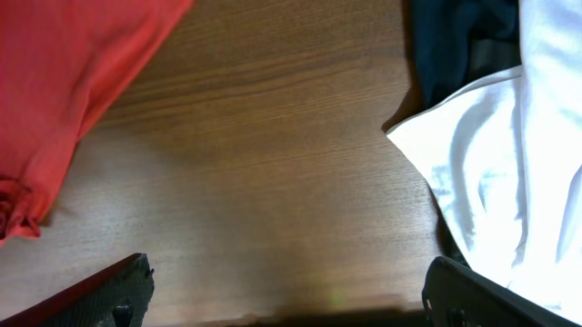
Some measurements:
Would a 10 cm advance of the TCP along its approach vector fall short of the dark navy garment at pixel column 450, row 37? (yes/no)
yes
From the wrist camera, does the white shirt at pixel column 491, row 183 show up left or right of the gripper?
right
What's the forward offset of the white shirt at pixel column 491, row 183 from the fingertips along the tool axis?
around 15.0 cm
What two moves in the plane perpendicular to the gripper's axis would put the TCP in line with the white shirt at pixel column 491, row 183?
17.3 cm to the right and 4.9 cm down
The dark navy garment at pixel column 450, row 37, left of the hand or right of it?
right
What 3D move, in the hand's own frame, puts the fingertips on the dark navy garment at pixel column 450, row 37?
12.5 cm to the right, 6.5 cm up and 17.6 cm forward
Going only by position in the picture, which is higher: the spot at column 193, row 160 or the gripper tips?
the spot at column 193, row 160
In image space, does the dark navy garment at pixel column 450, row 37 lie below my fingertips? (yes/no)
no
